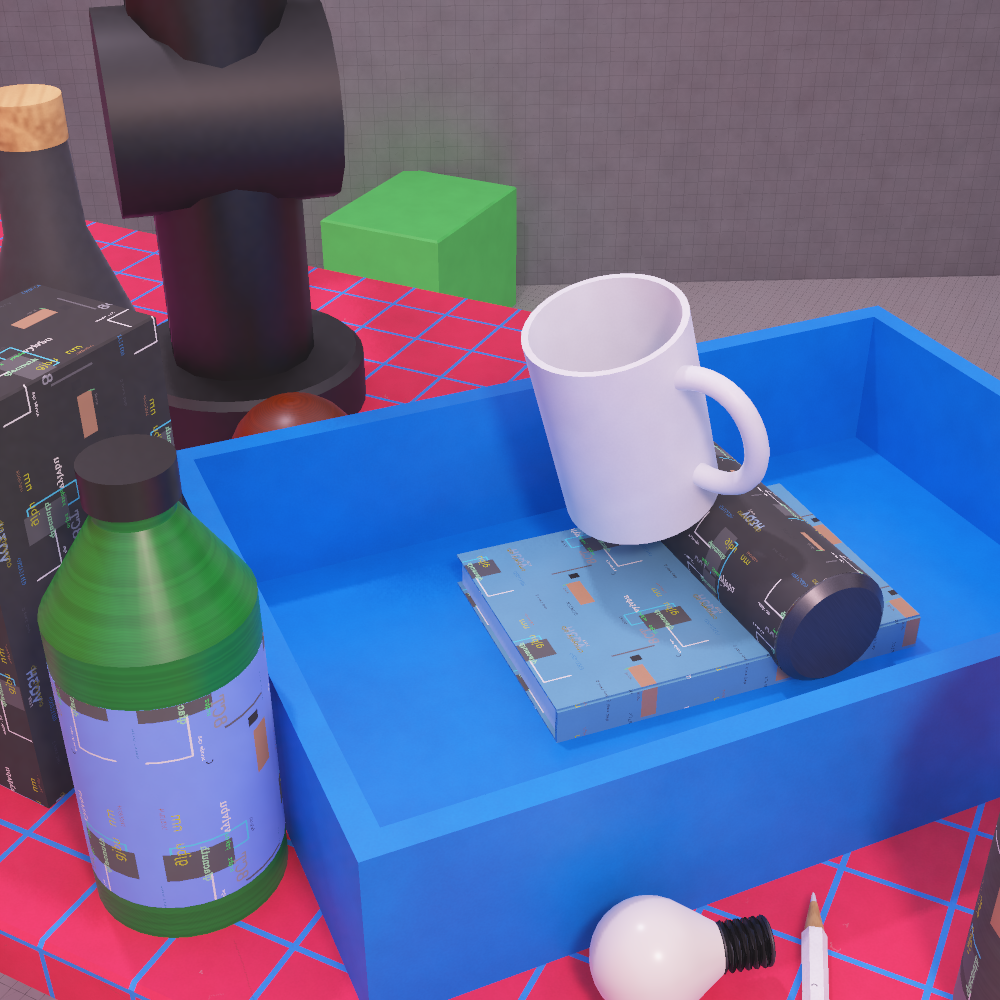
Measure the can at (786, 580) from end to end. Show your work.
Physical size ≈ 9.0 cm
Opposite edges: (714, 503), (858, 657)
Apparent size = √((858 - 714)² + (657 - 503)²) = 211 px
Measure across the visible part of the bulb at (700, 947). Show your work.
Physical size ≈ 5.9 cm
Opposite edges: (590, 947), (774, 947)
Apparent size = 774 - 590 = 184 px
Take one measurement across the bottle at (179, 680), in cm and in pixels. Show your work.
Physical size ≈ 6.7 cm
Opposite edges: (56, 707), (266, 662)
Apparent size = √((266 - 56)² + (707 - 662)²) = 215 px
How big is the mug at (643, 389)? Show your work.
Physical size ≈ 11.5 cm
Opposite edges: (612, 274), (683, 530)
Apparent size = √((683 - 612)² + (530 - 274)²) = 266 px
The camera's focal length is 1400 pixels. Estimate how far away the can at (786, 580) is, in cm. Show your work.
Distance from the camera = focal length × physical size / apparent size = 1400 × 9.0 / 211 = 59.7 cm
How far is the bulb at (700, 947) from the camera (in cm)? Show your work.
Distance from the camera = focal length × physical size / apparent size = 1400 × 5.9 / 184 = 44.9 cm
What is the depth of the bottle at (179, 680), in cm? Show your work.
Distance from the camera = focal length × physical size / apparent size = 1400 × 6.7 / 215 = 43.6 cm
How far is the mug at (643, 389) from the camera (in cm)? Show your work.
Distance from the camera = focal length × physical size / apparent size = 1400 × 11.5 / 266 = 60.5 cm
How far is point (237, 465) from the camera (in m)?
0.616
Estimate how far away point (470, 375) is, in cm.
83.6
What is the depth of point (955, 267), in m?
3.149
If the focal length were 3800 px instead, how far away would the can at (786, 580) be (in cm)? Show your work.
Distance from the camera = focal length × physical size / apparent size = 3800 × 9.0 / 211 = 162.1 cm
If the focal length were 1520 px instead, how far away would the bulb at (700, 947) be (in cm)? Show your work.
Distance from the camera = focal length × physical size / apparent size = 1520 × 5.9 / 184 = 48.7 cm
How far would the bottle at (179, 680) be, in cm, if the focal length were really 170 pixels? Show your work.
Distance from the camera = focal length × physical size / apparent size = 170 × 6.7 / 215 = 5.3 cm
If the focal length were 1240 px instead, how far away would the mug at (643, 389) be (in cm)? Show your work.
Distance from the camera = focal length × physical size / apparent size = 1240 × 11.5 / 266 = 53.6 cm
